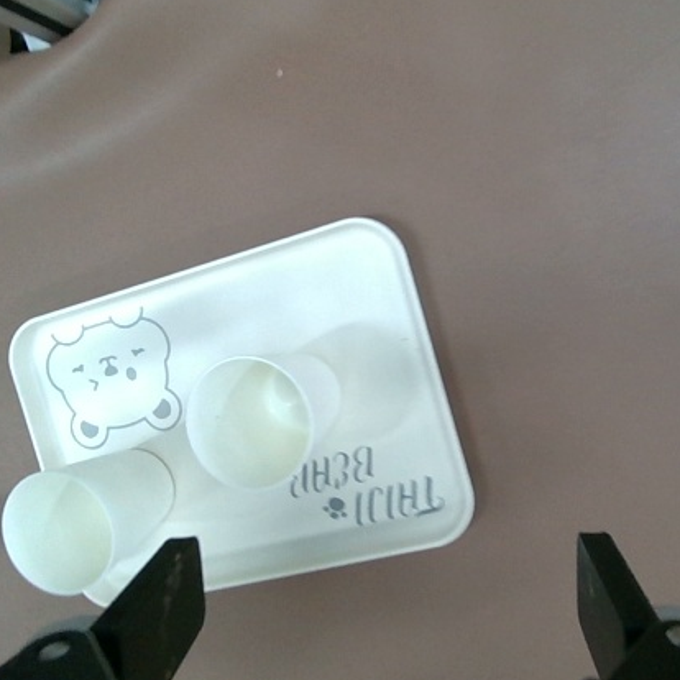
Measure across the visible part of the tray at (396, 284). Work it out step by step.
Physical size ~ 22.0 cm
Edges: (196, 268), (284, 575)
Apparent size = sqrt((284 - 196)**2 + (575 - 268)**2) = 319 px
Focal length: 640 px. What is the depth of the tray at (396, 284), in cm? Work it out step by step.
Distance from the camera = focal length * physical size / apparent size = 640 * 22.0 / 319 = 44.1 cm
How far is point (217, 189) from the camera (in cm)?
42.7
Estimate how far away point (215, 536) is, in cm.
44.7
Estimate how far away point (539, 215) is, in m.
0.394
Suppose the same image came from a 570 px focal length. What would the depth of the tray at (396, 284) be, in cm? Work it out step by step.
Distance from the camera = focal length * physical size / apparent size = 570 * 22.0 / 319 = 39.3 cm
